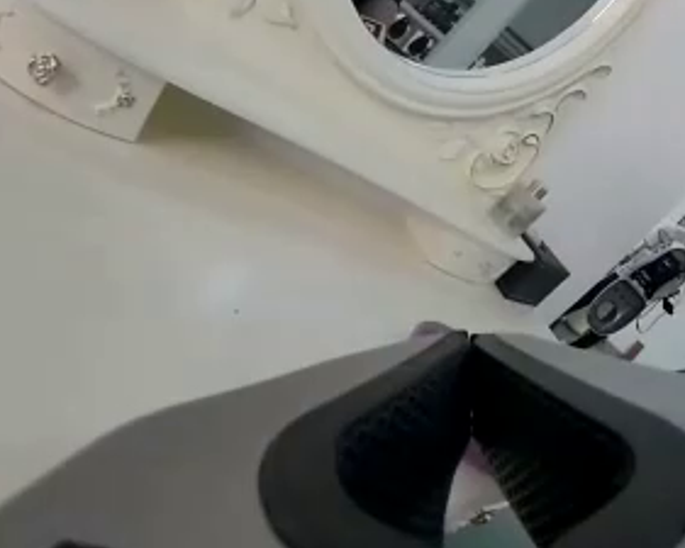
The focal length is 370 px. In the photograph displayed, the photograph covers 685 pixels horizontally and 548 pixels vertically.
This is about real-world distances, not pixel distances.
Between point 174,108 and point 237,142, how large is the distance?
0.260ft

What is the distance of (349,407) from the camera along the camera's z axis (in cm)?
8.0

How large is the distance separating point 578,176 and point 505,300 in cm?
27.3

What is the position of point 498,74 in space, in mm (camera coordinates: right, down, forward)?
(212, -279, 432)

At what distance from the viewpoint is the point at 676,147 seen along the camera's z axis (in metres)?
0.533

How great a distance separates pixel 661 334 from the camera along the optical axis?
293.1 cm

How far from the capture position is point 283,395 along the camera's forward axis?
88 millimetres

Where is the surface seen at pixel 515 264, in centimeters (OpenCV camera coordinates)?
(29.1, -0.6, 59.2)

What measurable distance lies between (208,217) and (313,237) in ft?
0.381

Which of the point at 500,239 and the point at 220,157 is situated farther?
the point at 500,239

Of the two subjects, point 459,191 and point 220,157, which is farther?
point 459,191

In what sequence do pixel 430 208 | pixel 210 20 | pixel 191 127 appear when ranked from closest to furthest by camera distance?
pixel 210 20 → pixel 191 127 → pixel 430 208

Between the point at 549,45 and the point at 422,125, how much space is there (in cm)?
25.2

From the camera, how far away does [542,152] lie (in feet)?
1.723

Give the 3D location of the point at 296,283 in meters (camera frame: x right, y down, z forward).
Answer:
(-0.041, 0.009, 0.347)

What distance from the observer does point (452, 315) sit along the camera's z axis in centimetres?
47.6

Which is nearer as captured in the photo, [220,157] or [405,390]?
[405,390]

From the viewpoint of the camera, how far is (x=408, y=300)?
1.449 feet

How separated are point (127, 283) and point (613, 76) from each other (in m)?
0.669

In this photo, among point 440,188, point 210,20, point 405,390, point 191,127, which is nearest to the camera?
point 405,390

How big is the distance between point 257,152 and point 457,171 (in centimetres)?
29.9

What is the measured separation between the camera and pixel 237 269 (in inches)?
12.35

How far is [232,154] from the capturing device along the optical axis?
39.9 cm
